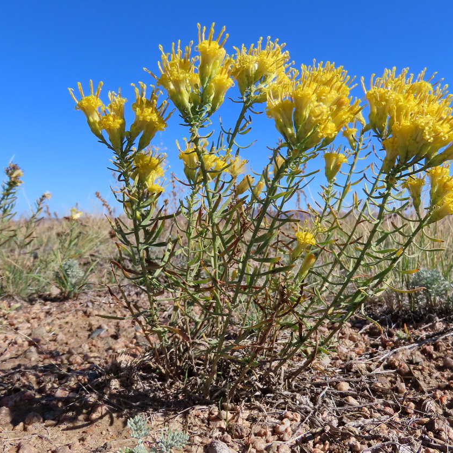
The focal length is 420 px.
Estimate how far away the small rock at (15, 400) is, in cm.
26.7
